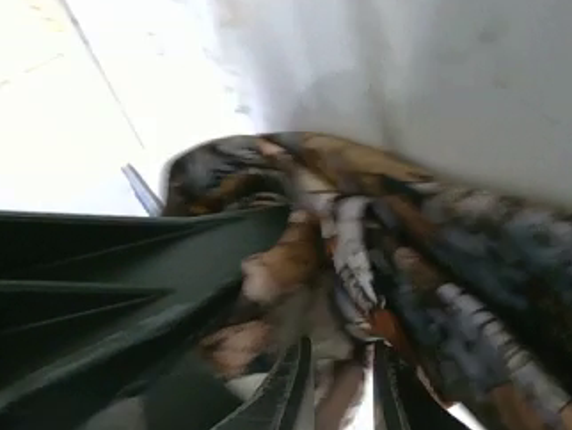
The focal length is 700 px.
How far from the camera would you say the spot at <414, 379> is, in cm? Around 11.5 cm.
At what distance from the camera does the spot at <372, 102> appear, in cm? The depth is 11.5 cm.
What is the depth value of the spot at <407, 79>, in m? The depth is 0.099 m.
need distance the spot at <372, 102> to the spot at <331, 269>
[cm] Close to 4.6 cm.
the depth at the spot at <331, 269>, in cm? It's roughly 15.0 cm from the lens.
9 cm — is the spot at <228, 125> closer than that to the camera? no
